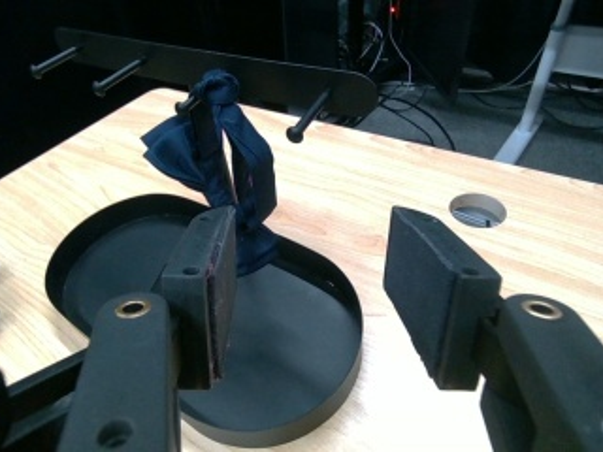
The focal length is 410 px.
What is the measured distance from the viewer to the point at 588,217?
377 mm

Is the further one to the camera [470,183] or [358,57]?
[358,57]

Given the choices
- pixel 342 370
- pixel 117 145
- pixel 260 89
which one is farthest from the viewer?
pixel 117 145

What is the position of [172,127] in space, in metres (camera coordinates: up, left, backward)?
(0.063, 0.083, -0.257)

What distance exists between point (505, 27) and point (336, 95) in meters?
1.914

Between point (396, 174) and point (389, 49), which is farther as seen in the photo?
point (389, 49)

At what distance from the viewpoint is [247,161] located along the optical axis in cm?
21.2

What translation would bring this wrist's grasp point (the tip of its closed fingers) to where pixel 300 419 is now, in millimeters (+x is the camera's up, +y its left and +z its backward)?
(-108, 3, -129)

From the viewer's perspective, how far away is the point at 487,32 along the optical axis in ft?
6.088

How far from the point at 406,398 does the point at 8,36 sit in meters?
1.072

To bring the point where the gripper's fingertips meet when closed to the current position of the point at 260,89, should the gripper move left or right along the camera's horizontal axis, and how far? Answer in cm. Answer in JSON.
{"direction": "left", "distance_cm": 2.5}

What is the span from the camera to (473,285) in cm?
7.4

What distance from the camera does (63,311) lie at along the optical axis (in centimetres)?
33.1

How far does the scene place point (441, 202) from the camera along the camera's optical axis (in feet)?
1.342

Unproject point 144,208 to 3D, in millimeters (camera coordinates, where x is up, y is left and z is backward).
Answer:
(19, 165, -421)

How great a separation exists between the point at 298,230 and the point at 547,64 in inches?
54.68

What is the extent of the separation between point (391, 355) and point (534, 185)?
0.796ft

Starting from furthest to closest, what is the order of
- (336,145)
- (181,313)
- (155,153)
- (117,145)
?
1. (117,145)
2. (336,145)
3. (155,153)
4. (181,313)

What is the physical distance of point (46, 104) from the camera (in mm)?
974

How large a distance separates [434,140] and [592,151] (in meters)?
0.532

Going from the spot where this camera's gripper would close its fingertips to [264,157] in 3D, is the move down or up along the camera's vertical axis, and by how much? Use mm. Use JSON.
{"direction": "up", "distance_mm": 43}

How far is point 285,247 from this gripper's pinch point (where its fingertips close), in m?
0.238

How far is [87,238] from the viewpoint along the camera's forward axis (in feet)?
1.307

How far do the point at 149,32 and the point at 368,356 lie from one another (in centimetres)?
128.8

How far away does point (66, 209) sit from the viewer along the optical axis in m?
0.461

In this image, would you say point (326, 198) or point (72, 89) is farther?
point (72, 89)

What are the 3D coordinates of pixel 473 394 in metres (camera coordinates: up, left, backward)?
(-0.110, -0.112, -0.272)
